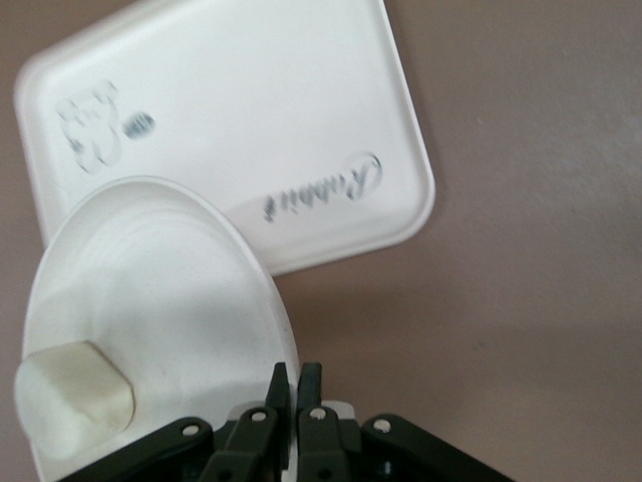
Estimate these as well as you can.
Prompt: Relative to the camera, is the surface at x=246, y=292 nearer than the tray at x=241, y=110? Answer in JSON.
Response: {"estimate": true}

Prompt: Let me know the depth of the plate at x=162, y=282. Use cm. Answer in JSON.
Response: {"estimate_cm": 19.5}

